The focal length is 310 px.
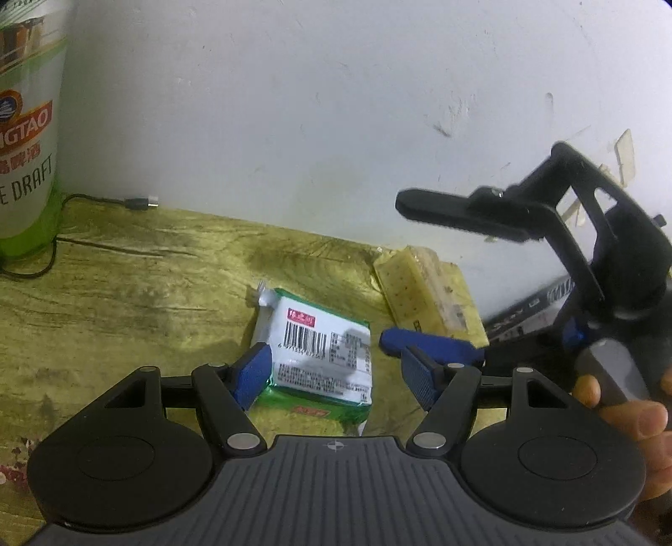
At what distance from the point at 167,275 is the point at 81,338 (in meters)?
0.073

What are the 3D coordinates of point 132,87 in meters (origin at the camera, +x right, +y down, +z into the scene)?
(-0.112, -0.103, 0.123)

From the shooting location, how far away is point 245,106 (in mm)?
161

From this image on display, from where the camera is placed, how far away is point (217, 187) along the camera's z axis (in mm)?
211

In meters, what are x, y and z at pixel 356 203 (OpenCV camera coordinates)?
(0.018, -0.061, 0.267)

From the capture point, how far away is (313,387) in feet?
0.553

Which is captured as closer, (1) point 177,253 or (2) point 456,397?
(2) point 456,397

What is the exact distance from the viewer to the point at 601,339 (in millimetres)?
103

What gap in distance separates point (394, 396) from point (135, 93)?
285 millimetres

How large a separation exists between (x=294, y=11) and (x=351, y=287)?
0.732 feet

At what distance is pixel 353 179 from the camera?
0.239m

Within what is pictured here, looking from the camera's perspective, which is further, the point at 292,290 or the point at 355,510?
the point at 292,290

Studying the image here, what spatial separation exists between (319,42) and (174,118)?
0.094 meters

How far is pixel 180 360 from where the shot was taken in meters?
0.166

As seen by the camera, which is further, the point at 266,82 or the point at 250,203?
the point at 250,203

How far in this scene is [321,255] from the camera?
0.927 feet

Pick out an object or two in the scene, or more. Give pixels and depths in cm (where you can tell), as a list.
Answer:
- cracker pack [424, 290]: 27.1 cm
- yellow wood-grain table [125, 294]: 16.3 cm
- green snack packet [321, 366]: 17.5 cm
- beer can [24, 126]

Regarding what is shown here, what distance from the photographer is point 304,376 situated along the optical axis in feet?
0.552
